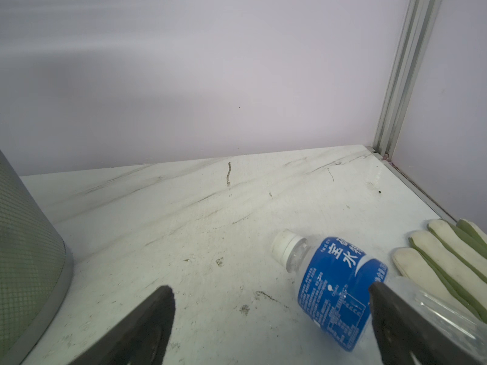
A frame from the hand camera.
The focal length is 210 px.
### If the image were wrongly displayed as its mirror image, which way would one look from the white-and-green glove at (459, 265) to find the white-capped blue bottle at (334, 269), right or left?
right

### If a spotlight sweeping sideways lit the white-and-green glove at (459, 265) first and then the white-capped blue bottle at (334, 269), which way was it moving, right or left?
left

